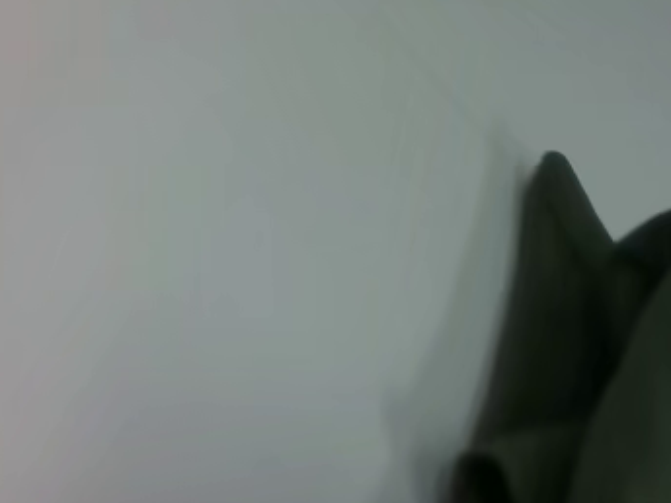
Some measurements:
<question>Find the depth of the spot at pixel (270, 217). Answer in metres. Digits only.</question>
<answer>0.244</answer>
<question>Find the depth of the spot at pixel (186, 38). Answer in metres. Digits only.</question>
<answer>0.252</answer>
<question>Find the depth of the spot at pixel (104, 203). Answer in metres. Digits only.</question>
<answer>0.211</answer>
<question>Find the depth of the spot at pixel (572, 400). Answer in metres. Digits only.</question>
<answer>0.293</answer>
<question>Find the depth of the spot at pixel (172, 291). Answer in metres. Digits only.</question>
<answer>0.213</answer>
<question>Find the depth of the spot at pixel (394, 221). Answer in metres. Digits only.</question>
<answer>0.279</answer>
